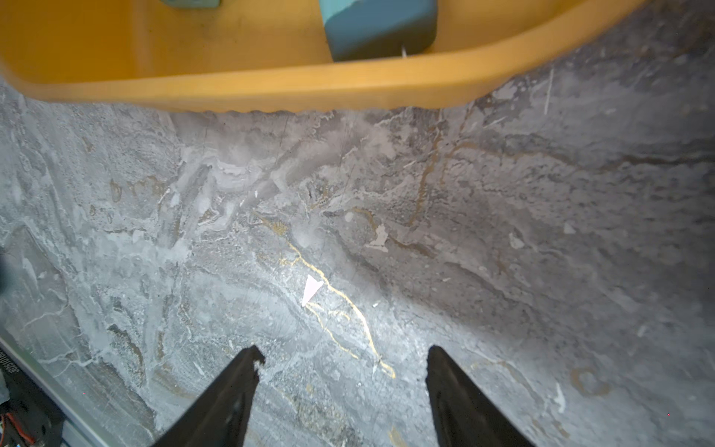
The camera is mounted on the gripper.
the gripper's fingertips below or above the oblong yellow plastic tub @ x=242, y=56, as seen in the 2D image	Below.
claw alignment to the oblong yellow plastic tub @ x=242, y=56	Left by 6.0cm and up by 10.2cm.
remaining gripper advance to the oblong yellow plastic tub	10.2cm.
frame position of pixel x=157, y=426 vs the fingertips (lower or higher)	Lower.
